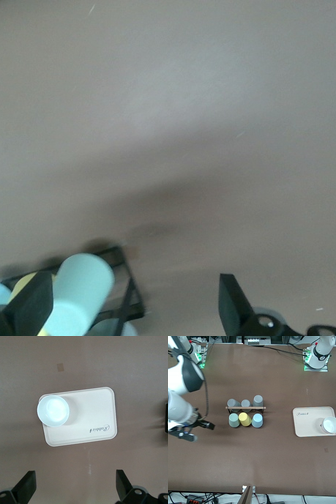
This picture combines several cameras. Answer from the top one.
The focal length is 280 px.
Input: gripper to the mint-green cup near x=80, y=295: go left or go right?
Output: Left
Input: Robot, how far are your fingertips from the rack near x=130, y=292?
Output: ~294mm
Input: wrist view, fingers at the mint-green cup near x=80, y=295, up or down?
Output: Down
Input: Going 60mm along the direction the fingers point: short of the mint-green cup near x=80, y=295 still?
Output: Yep
